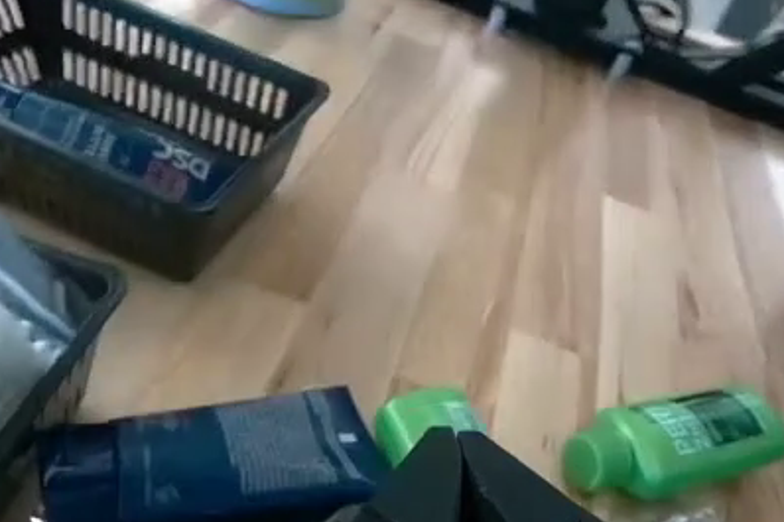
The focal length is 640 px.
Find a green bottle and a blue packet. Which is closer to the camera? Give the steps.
Green bottle: pixel (660, 448), depth ≈ 23.6 cm
Blue packet: pixel (276, 454), depth ≈ 19.4 cm
Compare the depths: 19.4 < 23.6
Closer: blue packet
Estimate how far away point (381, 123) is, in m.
0.379
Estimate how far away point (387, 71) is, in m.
0.422
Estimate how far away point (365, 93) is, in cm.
39.6
